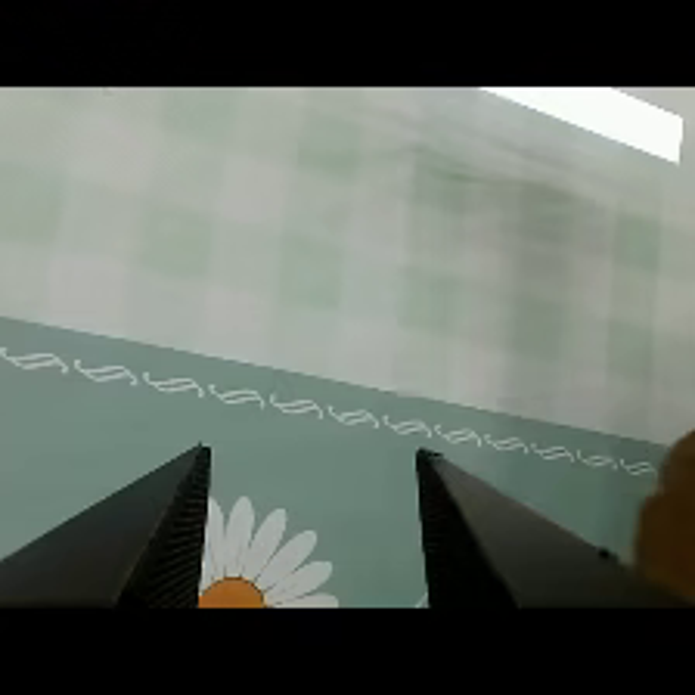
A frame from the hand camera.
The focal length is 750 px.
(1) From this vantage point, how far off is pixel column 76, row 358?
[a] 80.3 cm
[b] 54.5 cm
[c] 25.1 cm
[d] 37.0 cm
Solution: d
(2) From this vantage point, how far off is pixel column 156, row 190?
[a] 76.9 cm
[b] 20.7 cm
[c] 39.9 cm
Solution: c
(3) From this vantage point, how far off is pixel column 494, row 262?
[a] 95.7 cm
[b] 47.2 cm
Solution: b
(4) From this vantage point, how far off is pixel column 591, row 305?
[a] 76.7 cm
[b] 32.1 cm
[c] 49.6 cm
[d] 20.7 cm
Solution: c
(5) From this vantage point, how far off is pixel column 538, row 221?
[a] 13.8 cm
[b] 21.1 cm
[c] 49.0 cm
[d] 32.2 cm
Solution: c
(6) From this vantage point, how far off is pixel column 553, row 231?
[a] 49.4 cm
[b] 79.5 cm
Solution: a
